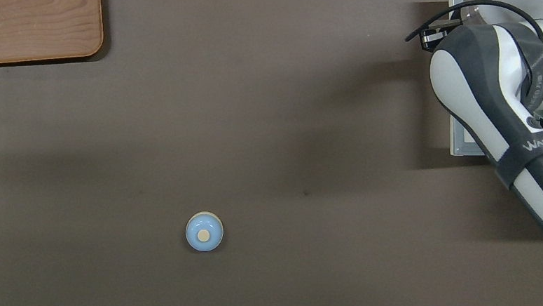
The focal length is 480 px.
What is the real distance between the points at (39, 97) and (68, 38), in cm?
11.7
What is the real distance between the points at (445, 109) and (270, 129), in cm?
37.5
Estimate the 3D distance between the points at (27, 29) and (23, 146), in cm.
20.6
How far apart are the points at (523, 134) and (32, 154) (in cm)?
73.5
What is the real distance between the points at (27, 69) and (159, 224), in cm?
36.1
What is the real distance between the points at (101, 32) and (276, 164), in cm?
38.9
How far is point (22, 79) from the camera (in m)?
0.848
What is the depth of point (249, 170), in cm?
84.0
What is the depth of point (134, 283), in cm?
81.8
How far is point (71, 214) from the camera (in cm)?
83.6
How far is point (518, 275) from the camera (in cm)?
83.0
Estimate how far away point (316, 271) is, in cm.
82.3
